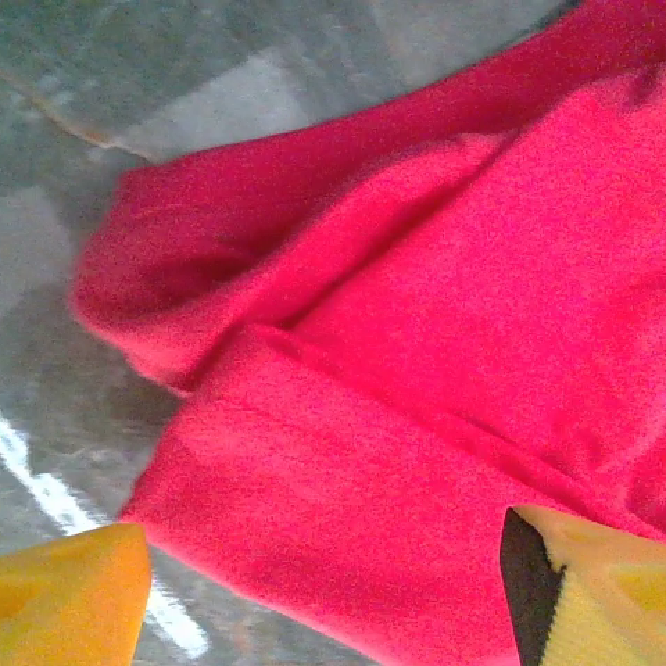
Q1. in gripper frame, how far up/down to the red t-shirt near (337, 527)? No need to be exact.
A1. down by 2 cm

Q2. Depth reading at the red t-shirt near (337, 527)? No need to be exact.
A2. 12 cm

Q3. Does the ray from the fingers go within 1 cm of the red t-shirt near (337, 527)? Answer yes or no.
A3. no

